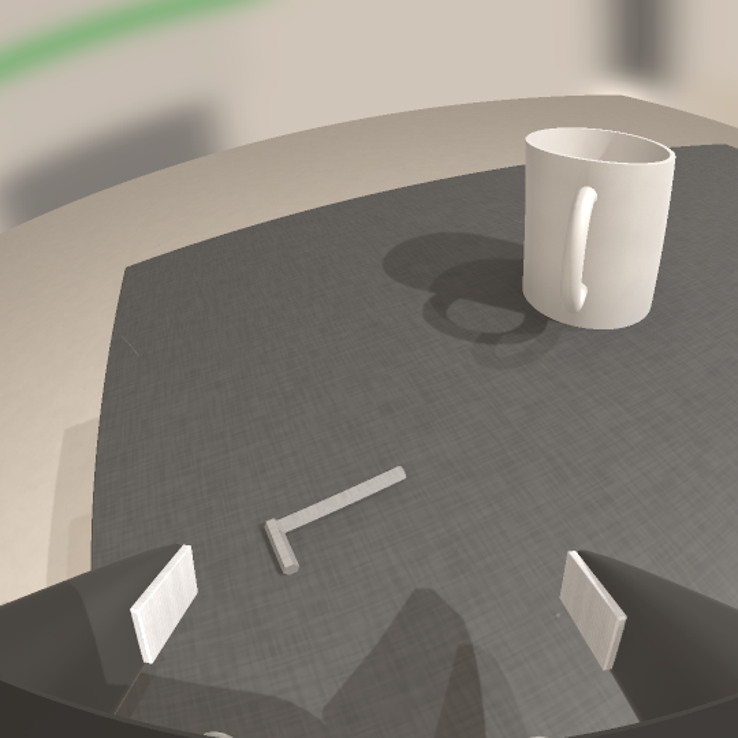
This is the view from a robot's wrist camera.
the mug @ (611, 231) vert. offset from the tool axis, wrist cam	Up 0.110 m
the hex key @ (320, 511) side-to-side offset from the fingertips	Left 0.023 m
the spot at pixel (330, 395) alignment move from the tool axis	Left 0.025 m and up 0.026 m
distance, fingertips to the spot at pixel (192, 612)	0.088 m
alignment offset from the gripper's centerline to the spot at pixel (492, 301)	Right 0.068 m and up 0.074 m
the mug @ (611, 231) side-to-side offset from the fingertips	Right 0.116 m
